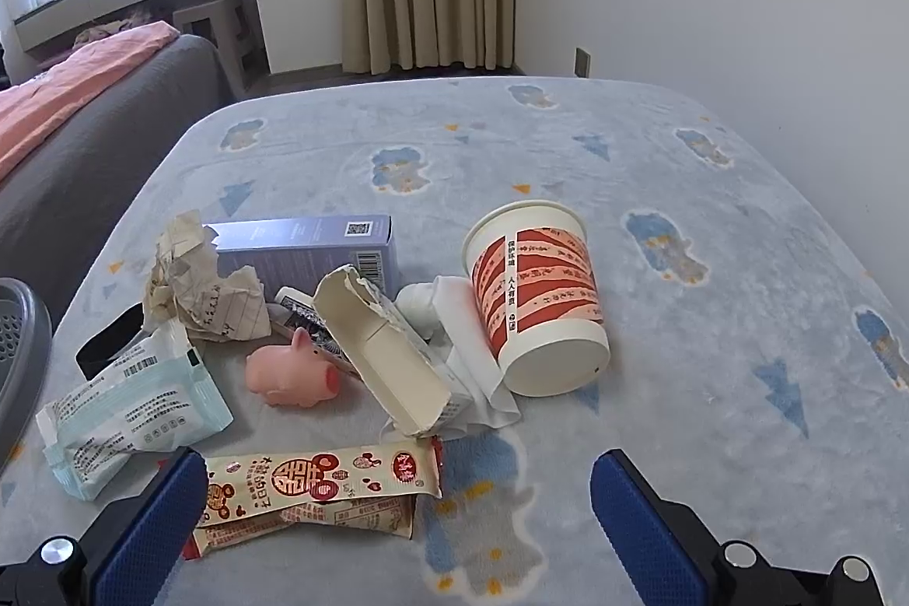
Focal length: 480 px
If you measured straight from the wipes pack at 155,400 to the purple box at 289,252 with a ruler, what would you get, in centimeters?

Roughly 11.2 centimeters

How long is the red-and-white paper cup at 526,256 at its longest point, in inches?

Roughly 3.9 inches

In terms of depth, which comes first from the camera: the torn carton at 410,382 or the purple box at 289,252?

The torn carton

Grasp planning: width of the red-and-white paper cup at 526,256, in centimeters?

Roughly 5.9 centimeters

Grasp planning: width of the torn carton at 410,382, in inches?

Roughly 1.2 inches

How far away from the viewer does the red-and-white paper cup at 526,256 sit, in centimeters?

Roughly 22.1 centimeters

